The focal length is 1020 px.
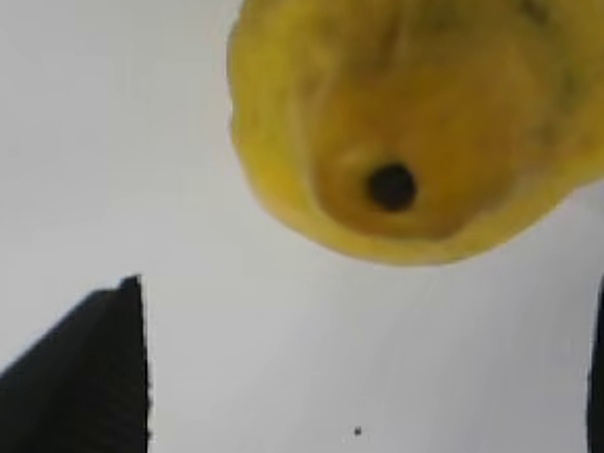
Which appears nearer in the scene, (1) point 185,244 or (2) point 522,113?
(2) point 522,113

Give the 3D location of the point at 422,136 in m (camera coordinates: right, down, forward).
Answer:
(0.016, -0.012, 0.132)

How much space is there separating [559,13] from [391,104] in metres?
0.04

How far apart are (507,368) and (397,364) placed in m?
0.03

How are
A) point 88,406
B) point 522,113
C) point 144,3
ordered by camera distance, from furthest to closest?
1. point 144,3
2. point 522,113
3. point 88,406

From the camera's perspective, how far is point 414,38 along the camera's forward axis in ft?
0.45

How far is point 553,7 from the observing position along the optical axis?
148 mm

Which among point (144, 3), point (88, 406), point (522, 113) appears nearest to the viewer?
point (88, 406)

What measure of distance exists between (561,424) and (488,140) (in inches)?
4.56

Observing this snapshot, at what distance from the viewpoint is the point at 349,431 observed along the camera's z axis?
0.750 feet

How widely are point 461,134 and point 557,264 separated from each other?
0.10m

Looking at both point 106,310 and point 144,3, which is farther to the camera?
point 144,3

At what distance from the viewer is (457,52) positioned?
0.448 ft

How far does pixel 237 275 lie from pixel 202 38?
50 mm

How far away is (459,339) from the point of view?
22.5cm

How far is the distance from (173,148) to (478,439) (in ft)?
0.31

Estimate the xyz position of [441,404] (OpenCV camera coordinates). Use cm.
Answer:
(3.1, 3.9, 22.8)

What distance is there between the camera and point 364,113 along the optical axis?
0.13m

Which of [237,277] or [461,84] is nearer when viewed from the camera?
[461,84]

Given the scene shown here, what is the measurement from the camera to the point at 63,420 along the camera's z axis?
9.4 centimetres

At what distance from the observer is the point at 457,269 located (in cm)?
22.1

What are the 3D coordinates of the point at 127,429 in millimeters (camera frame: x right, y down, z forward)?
(-18, 21, 113)

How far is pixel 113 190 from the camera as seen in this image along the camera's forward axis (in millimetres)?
213
